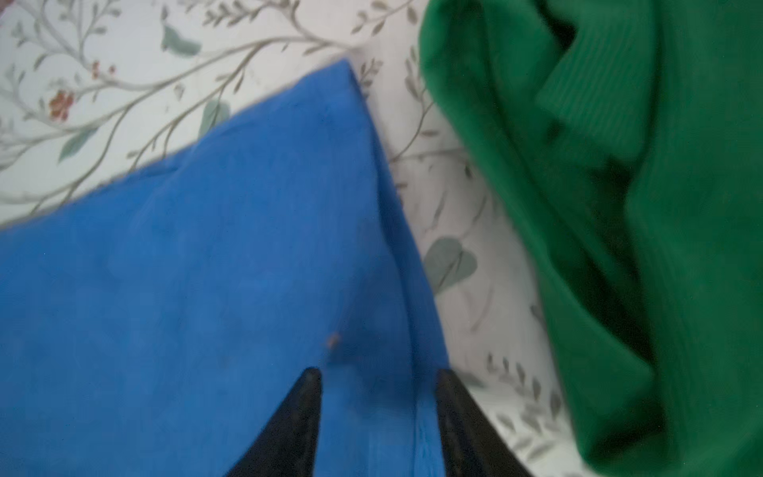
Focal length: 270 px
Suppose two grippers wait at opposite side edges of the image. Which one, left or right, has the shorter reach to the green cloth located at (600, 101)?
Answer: right
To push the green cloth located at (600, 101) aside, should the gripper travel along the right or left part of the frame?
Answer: right
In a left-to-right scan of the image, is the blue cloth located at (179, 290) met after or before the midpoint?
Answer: before
